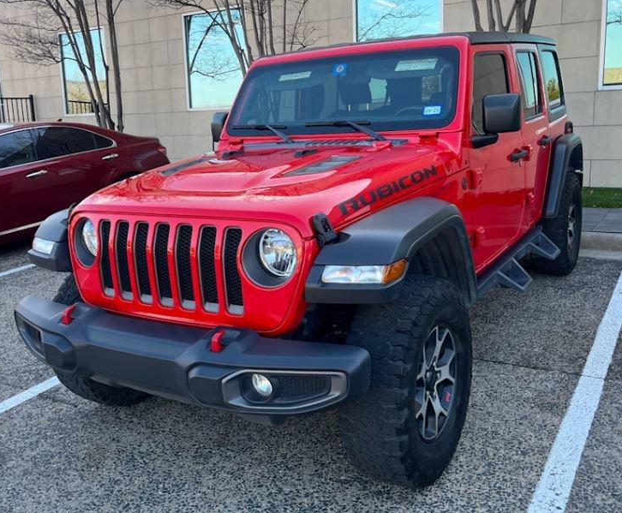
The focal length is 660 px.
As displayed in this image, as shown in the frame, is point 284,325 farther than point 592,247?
No

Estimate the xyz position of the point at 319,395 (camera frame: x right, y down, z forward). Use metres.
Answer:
(0.03, 0.49, 2.35)

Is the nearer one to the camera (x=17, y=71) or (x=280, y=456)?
(x=280, y=456)

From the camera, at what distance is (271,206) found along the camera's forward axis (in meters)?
2.53

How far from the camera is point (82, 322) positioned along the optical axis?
2.79 meters

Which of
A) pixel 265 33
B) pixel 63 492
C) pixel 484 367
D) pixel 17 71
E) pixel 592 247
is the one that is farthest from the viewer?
pixel 17 71

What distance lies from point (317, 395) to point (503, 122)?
6.24 feet

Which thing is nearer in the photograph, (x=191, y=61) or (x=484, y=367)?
(x=484, y=367)

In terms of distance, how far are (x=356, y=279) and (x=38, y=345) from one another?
1.52 m

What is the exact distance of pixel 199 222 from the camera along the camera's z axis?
2.59 m

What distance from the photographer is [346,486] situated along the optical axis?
2.83 metres

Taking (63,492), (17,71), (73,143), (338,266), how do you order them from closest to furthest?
(338,266)
(63,492)
(73,143)
(17,71)

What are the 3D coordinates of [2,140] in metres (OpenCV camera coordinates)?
(-3.40, -1.28, 7.32)

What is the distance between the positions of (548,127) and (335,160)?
2555 mm

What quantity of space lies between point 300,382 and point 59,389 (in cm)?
218

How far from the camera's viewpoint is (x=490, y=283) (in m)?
3.84

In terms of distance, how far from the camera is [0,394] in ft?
12.8

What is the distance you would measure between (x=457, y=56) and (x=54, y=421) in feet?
9.77

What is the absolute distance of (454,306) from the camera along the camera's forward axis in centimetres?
280

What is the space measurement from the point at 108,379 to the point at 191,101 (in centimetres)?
1094

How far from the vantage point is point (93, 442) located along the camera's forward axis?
3299 mm

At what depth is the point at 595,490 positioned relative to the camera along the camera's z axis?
272 cm

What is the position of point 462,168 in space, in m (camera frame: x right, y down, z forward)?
(0.81, -0.47, 3.55)
